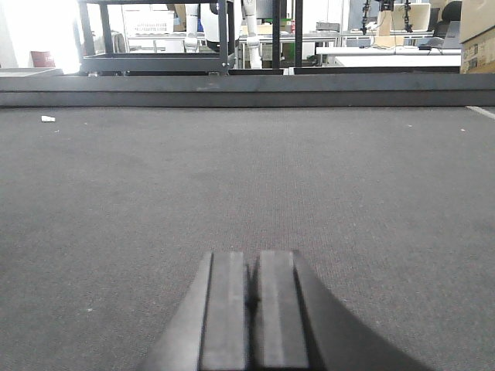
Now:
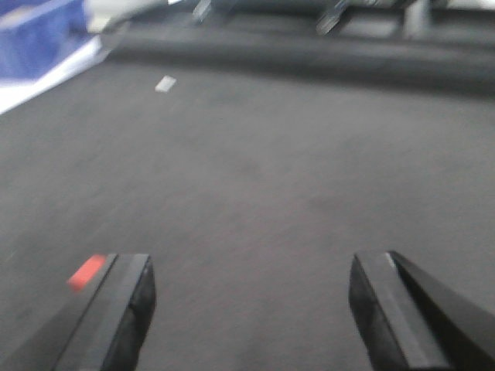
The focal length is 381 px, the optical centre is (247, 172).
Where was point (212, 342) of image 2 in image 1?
[85, 276]
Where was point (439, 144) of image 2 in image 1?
[306, 133]
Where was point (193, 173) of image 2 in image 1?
[74, 169]
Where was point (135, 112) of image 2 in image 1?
[13, 137]
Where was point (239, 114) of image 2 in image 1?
[125, 131]
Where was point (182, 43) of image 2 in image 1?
[66, 84]
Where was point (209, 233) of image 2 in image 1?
[89, 205]
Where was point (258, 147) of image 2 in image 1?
[144, 148]
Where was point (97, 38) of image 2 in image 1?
out of view
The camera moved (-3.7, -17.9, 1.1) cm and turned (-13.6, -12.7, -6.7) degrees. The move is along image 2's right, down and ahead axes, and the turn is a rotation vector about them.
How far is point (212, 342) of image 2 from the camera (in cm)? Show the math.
Same point in image 1: (85, 276)
Lens distortion: small
Without the rotation = (85, 276) rotated by (13.6, 12.7, 6.7) degrees = (176, 166)
Parallax in y = 166 - 342 = -176 px
Pixels from centre = 166 - 172 = -6 px
Depth = (focal length · move down - pixels from centre · move ahead) / parallax = (381 · (-17.9) - (-6) · 1.1) / (-176) = (-6819.9 - (-6.6)) / (-176) = -6813.3 / (-176) = 38.7 cm
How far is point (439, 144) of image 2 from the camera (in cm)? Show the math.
Same point in image 1: (306, 133)
Lens distortion: small
Without the rotation = (306, 133) rotated by (13.6, 12.7, 6.7) degrees = (414, 45)
Parallax in y = 45 - 144 = -99 px
Pixels from centre = 45 - 172 = -127 px
Depth = (focal length · move down - pixels from centre · move ahead) / parallax = (381 · (-17.9) - (-127) · 1.1) / (-99) = (-6819.9 - (-139.7)) / (-99) = -6680.2 / (-99) = 67.5 cm
